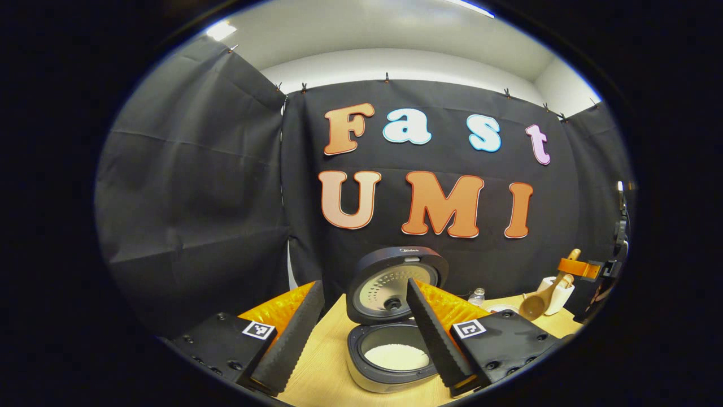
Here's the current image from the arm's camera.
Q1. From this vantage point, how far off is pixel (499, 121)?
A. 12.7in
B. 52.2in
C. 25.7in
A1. C.

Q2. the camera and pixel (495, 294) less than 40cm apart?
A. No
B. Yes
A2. A.

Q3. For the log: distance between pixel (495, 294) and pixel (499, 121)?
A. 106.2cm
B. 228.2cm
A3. A.

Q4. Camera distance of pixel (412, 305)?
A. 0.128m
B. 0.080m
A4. A.

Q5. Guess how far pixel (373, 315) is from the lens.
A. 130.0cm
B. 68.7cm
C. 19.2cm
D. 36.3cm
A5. D.

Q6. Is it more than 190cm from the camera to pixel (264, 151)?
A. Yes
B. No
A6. B.

